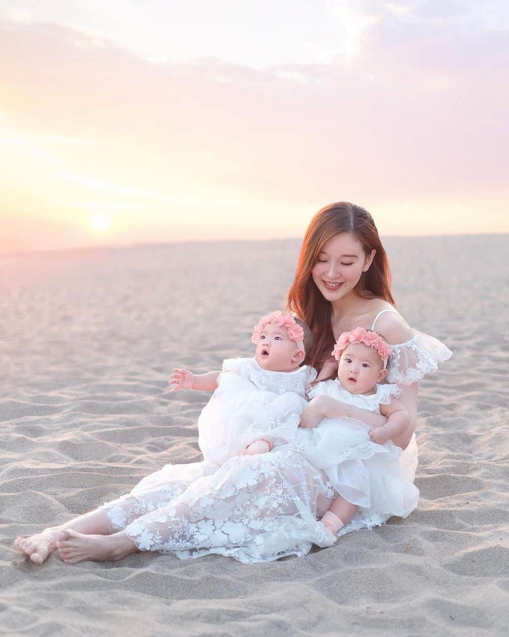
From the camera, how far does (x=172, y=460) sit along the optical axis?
4.89m

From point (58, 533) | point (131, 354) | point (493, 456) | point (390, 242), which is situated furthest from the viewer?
point (390, 242)

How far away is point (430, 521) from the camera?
145 inches

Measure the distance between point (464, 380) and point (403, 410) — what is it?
3824 millimetres

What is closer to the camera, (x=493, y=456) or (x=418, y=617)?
(x=418, y=617)

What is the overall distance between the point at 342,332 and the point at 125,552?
167cm

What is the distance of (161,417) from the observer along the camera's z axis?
5962 millimetres

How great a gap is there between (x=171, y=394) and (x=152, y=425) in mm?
1083

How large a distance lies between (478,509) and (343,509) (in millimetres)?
836

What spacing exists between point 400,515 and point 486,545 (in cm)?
46

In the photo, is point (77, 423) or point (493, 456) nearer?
point (493, 456)

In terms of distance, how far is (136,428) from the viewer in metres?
5.52

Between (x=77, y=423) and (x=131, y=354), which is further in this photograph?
(x=131, y=354)

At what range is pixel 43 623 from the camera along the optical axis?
2607mm

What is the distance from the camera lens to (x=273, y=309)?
44.7ft

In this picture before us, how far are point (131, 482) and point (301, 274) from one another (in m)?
1.64

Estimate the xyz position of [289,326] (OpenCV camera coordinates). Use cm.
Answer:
(18, 4, 370)

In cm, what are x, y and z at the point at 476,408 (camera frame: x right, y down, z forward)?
(191, 77, 612)

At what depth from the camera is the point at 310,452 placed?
341 centimetres

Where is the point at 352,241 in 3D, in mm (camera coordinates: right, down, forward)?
(534, -420, 3887)

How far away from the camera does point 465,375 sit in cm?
733

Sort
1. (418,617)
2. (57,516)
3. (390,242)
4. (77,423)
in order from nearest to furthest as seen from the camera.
1. (418,617)
2. (57,516)
3. (77,423)
4. (390,242)

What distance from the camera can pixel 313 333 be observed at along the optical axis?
13.9ft
